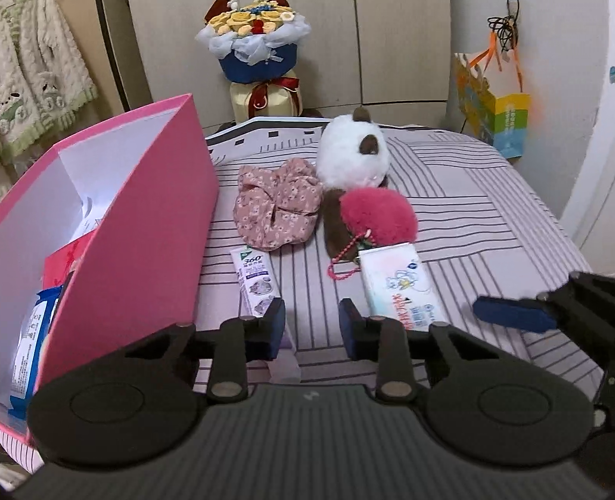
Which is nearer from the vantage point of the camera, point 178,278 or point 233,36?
point 178,278

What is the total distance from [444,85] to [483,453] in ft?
3.69

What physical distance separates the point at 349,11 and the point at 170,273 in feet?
2.99

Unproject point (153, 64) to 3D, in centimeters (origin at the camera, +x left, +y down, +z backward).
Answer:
(49.6, -58.8, -69.3)

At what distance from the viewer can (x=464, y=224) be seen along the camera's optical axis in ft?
0.78

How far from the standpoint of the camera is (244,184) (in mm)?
255

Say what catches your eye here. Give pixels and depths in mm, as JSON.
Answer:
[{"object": "white plush", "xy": [355, 155], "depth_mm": 229}, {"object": "striped cloth", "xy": [481, 215], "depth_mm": 249}, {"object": "stiff pink box", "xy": [151, 238], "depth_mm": 148}, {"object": "crinkled floral scrunchie", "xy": [277, 209], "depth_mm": 234}, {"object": "fluffy pink pompom", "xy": [378, 217], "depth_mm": 209}]

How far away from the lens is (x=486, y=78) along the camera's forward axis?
46.6 cm

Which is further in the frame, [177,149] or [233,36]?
[233,36]

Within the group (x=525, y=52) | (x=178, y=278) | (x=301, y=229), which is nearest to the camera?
(x=178, y=278)

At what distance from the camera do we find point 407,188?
0.28 meters

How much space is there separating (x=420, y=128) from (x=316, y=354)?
43.4 cm

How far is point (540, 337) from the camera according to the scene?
0.503 feet

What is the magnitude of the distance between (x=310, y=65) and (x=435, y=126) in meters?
0.53

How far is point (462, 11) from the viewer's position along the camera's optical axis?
0.61 meters

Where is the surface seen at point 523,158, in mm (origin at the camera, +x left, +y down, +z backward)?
(-554, -228, -564)

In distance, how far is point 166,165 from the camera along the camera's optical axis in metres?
0.17

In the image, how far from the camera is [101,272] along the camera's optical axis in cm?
10.0
